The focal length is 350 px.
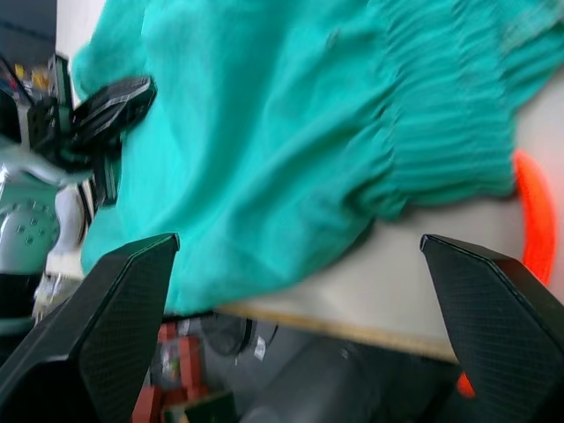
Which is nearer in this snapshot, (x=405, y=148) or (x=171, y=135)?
(x=405, y=148)

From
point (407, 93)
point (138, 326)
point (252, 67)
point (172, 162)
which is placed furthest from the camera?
point (172, 162)

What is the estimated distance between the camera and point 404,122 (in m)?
0.101

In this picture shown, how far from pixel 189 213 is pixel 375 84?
0.378 feet

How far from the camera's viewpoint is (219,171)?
0.557 ft

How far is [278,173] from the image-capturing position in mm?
128

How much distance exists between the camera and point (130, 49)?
0.252m

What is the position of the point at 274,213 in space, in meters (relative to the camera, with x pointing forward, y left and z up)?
(0.138, 0.003, -0.002)

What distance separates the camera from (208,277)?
0.162 m

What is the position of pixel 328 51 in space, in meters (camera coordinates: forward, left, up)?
(0.120, -0.016, 0.055)

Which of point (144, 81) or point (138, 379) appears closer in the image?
point (138, 379)

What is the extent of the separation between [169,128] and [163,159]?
0.020m

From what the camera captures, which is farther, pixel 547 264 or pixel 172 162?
pixel 172 162

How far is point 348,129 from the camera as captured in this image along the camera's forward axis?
0.110 metres

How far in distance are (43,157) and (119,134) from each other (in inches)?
2.28

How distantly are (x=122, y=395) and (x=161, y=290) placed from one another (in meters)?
0.027

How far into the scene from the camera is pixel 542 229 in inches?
3.61

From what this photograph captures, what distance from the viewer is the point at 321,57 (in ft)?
0.399

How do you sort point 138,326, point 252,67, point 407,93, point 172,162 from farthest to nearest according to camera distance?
1. point 172,162
2. point 252,67
3. point 407,93
4. point 138,326

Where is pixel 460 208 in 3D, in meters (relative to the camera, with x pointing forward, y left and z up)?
(0.105, -0.055, 0.000)

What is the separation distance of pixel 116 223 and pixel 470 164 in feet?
0.780

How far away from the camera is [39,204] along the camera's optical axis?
31.1 cm

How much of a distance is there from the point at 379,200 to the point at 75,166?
0.836 ft
